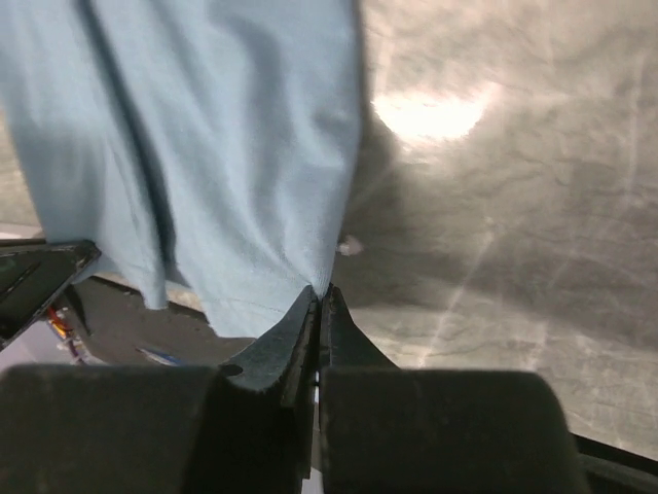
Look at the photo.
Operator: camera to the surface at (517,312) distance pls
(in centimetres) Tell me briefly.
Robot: About 14.5 cm from the camera.
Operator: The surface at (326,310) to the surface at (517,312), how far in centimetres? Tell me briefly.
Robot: approx 7.4 cm
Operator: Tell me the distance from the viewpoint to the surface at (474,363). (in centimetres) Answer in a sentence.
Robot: It's 16.7 cm away.
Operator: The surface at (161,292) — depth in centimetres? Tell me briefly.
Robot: Approximately 25.6 cm.
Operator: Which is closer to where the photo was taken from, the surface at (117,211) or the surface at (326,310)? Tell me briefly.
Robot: The surface at (326,310), I think.
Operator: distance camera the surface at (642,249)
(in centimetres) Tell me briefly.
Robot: Depth: 11.3 cm.
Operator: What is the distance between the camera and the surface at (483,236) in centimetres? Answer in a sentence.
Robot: The depth is 13.7 cm.
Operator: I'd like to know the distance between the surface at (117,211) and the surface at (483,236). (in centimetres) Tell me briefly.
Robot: About 21.6 cm apart.
